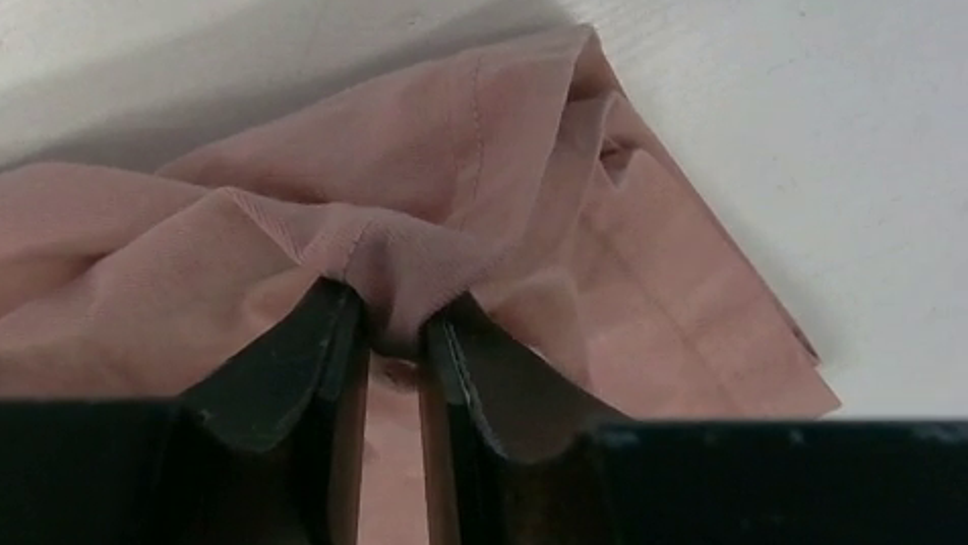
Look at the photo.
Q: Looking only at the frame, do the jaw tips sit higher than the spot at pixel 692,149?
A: no
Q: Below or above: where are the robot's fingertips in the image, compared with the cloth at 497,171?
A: below
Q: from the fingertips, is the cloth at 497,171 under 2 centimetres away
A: no
